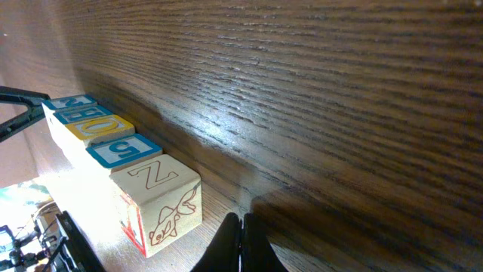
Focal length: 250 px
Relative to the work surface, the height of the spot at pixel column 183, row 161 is 0.000 m.
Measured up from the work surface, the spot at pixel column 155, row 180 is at 0.017 m.
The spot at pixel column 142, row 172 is 0.019 m above the work surface.
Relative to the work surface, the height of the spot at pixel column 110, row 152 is 0.022 m.
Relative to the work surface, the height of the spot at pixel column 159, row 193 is 0.021 m.
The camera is 0.061 m above the work surface.
